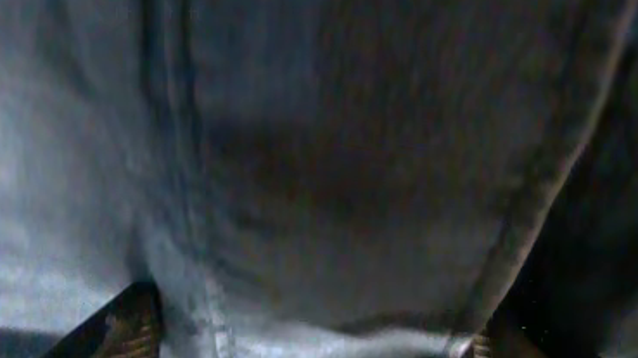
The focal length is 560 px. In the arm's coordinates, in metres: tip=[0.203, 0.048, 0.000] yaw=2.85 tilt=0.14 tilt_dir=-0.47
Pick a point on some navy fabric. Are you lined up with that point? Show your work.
Navy fabric: pixel (268, 61)
Where the gripper would land: (313, 310)
Gap right in the image ≈ -0.007 m
Gap up in the image ≈ 0.045 m
Image right, in the arm's axes = (cos(yaw), sin(yaw)) = (cos(2.85), sin(2.85)) = (-0.958, 0.287)
Image up, in the arm's axes = (-sin(yaw), cos(yaw)) = (-0.287, -0.958)
Move = gap right × image right + gap up × image up = -0.007 × (-0.958, 0.287) + 0.045 × (-0.287, -0.958) = (-0.006, -0.045) m
New position = tip + move = (0.203, 0.048) + (-0.006, -0.045) = (0.197, 0.003) m
Distance to move = √((-0.006)² + (-0.045)²) = 0.045 m
Lined up (within 0.02 m)? 0.045 ≥ 0.02, so no
